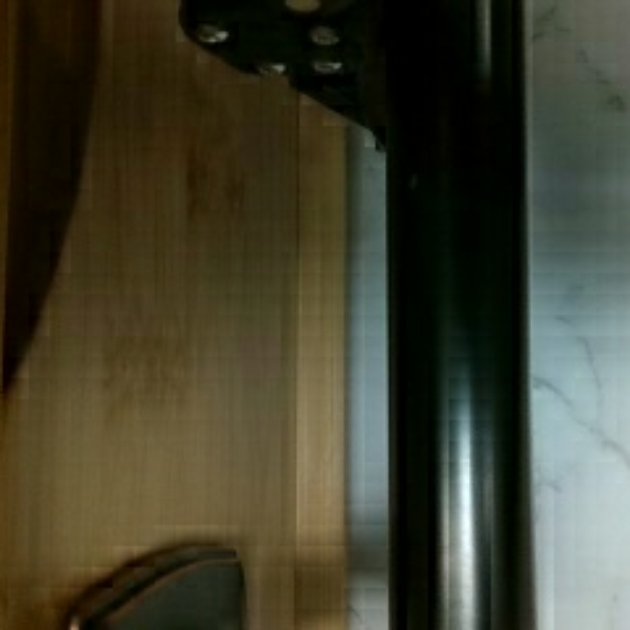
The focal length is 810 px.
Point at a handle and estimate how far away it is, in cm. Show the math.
Position in the image: (458, 342)
Edge pixels: (390, 315), (527, 314)
Apparent span = sqrt((527 - 390)^2 + (315 - 314)^2) = 137 px
Real span ≈ 2.0 cm
Distance from the camera = focal length * real span / apparent span = 810 * 2.0 / 137 = 11.8 cm
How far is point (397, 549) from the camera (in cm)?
11.7
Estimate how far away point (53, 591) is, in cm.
10.0
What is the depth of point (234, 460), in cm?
15.5
